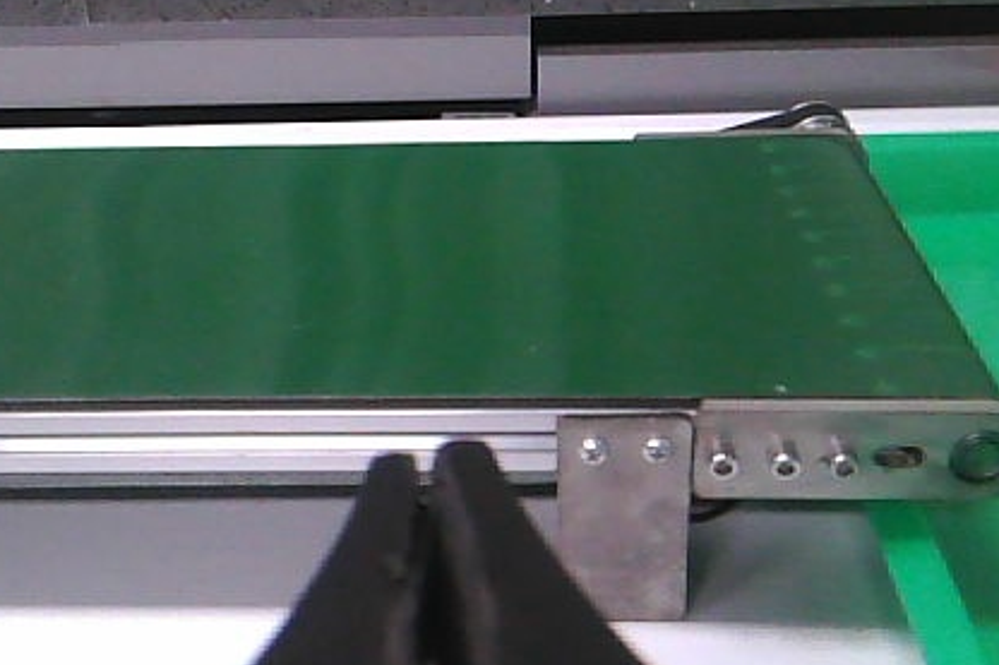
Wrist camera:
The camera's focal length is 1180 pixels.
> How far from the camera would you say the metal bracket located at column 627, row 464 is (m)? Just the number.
0.297
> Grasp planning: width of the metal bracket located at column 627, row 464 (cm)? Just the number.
3.3
